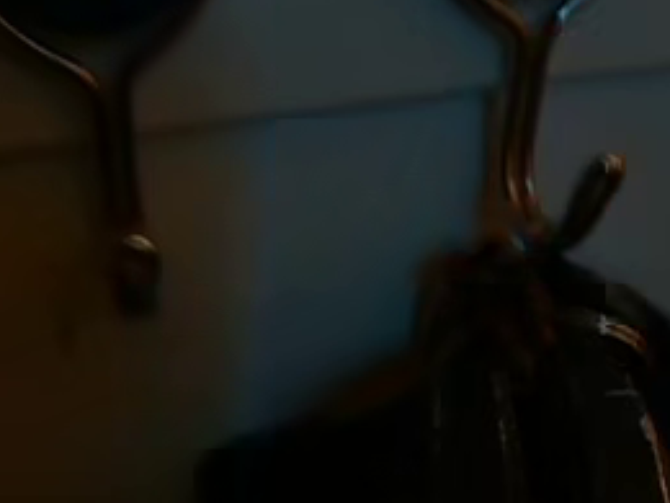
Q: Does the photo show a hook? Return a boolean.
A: True
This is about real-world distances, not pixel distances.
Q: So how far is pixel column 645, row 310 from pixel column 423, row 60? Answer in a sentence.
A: The direct distance between pixel column 645, row 310 and pixel column 423, row 60 works out to 4.5 cm.
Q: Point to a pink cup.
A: No pink cup in view, so I can't say.
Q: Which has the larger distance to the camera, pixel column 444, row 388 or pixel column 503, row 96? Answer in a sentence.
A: Between pixel column 444, row 388 and pixel column 503, row 96, the greater distance from the camera belongs to pixel column 503, row 96.
